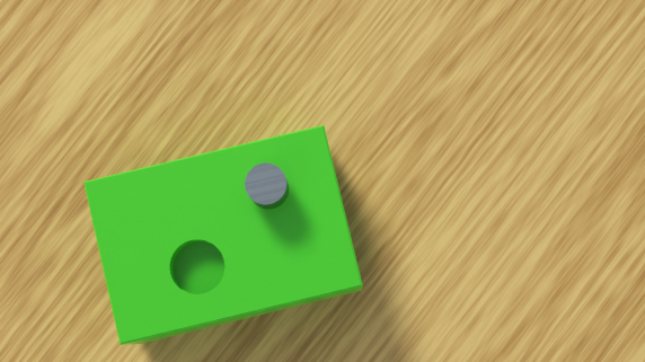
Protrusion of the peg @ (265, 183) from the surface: 10 mm
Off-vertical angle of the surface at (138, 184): 90 degrees
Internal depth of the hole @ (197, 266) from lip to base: 6 mm
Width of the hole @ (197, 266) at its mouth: 15 mm
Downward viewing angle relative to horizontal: 81 degrees
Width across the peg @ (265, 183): 11 mm
